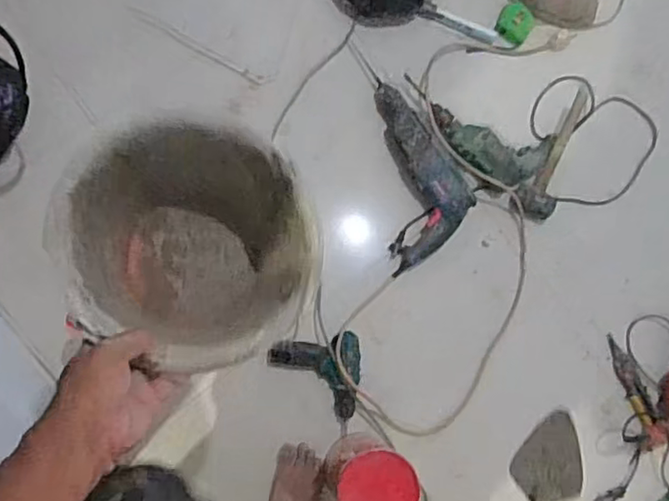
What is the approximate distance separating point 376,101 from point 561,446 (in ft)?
2.940

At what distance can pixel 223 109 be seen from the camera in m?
1.400

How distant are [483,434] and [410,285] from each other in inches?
15.20

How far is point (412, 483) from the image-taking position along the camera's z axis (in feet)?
3.637

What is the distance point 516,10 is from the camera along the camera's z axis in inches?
59.26

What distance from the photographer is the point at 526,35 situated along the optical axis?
1523mm

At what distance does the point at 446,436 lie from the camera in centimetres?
138.4

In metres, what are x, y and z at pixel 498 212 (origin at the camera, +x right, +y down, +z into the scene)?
(0.372, -0.084, 1.415)

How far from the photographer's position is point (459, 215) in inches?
54.63

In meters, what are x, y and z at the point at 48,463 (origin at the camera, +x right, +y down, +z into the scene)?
(-0.214, 0.160, 0.464)

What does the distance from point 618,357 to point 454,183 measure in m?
0.555

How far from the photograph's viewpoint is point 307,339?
133.2 cm

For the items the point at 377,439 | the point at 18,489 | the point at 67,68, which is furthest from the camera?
the point at 67,68

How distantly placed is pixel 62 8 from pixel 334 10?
0.603m

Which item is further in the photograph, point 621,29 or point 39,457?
point 621,29

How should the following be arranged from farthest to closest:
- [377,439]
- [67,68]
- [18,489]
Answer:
1. [67,68]
2. [377,439]
3. [18,489]

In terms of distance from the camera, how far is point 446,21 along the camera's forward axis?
148.6cm

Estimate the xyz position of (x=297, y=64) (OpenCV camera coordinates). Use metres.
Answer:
(-0.081, -0.410, 1.447)

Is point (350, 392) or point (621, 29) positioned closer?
point (350, 392)

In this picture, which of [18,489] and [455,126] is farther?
[455,126]

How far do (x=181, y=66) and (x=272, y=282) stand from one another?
893mm

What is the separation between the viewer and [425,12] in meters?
1.477

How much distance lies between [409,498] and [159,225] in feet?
2.252
